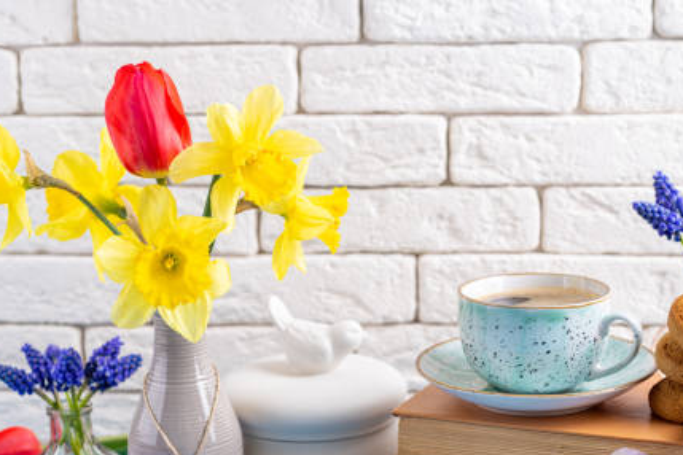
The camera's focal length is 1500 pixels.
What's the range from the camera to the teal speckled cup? ~33.1 inches
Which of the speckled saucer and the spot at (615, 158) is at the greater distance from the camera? The spot at (615, 158)
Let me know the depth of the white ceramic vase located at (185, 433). ~34.7 inches
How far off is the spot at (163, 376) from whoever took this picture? ~34.8 inches
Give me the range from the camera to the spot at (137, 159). ~33.1 inches
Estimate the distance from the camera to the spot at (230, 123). ~32.6 inches
